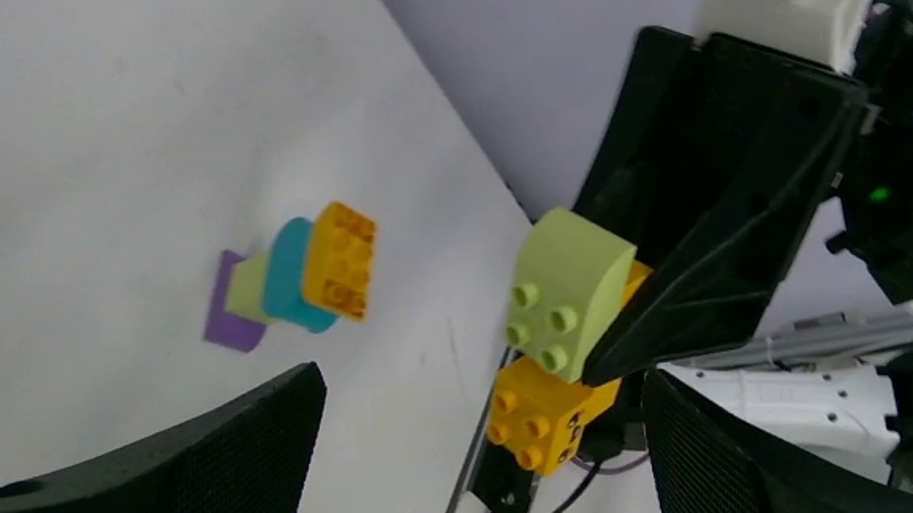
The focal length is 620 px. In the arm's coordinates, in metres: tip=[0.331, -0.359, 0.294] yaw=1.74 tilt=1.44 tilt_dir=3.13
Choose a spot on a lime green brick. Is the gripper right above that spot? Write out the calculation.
Lime green brick: at (572, 274)
Going straight down, the gripper lands at: (42, 488)
Error right in the picture ~ 0.032 m
Error up in the picture ~ 0.040 m
Picture right, in the arm's axes = (cos(yaw), sin(yaw)) = (cos(1.74), sin(1.74)) = (-0.168, 0.986)
Picture up, in the arm's axes = (-sin(yaw), cos(yaw)) = (-0.986, -0.168)
Move = error right * picture right + error up * picture up = 0.032 * (-0.168, 0.986) + 0.040 * (-0.986, -0.168) = (-0.045, 0.025) m
Target = tip + move = (0.331, -0.359) + (-0.045, 0.025) = (0.286, -0.334) m
Distance to move = sqrt((-0.045)**2 + 0.025**2) = 0.051 m
Lined up (within 0.02 m)? 0.051 >= 0.02, so no
